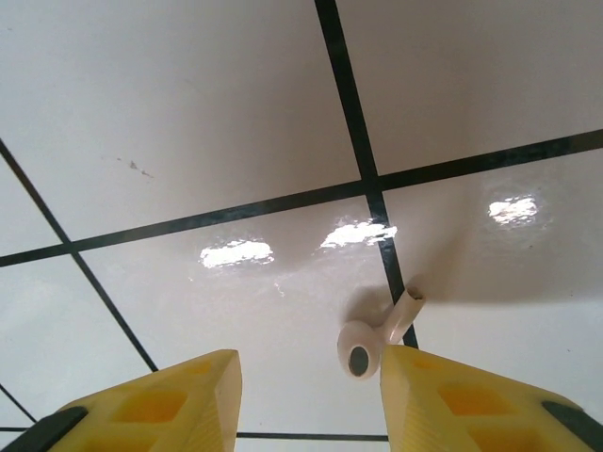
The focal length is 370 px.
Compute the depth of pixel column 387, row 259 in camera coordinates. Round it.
10 centimetres

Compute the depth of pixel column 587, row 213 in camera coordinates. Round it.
8 centimetres

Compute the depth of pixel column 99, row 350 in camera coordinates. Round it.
15 centimetres

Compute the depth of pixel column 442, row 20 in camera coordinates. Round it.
7 centimetres

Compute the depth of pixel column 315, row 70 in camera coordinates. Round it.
8 centimetres

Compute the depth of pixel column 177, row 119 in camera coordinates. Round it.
9 centimetres

